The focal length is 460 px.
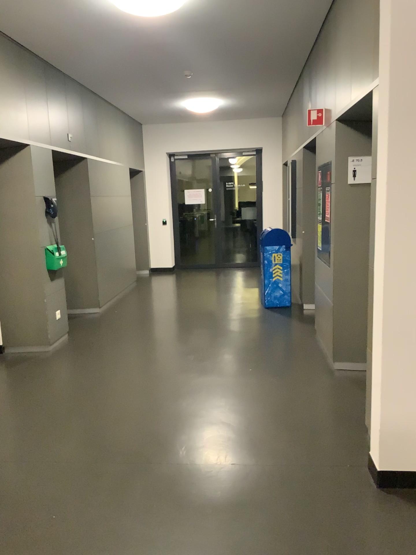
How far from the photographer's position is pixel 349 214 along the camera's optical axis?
380 centimetres

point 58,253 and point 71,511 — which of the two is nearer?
point 71,511

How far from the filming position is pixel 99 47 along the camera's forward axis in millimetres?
4387

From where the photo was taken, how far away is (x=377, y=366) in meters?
2.31

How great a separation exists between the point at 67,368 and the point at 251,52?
360 cm

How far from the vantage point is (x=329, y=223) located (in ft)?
12.7

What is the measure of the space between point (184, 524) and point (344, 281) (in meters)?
2.41

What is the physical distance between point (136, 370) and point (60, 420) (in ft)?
3.22

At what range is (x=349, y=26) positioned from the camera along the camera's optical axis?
3018mm

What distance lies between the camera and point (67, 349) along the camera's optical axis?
15.5 feet

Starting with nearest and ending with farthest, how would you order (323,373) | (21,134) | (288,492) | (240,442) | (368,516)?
1. (368,516)
2. (288,492)
3. (240,442)
4. (323,373)
5. (21,134)

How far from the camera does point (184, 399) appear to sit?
139 inches

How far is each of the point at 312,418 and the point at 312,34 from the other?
3.34 m

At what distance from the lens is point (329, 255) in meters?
3.88

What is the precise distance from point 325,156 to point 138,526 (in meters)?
3.32

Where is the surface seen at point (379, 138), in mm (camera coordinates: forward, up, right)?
(2141, 614, 798)

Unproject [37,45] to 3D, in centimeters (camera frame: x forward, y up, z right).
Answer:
(426, 208, -157)

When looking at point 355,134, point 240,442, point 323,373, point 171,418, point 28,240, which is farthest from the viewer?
point 28,240

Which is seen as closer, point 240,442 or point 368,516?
point 368,516

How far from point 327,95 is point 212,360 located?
8.30 feet

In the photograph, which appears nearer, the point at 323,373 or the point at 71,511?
the point at 71,511

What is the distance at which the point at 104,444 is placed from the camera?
289cm

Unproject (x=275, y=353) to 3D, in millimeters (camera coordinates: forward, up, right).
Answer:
(4430, -786, 653)
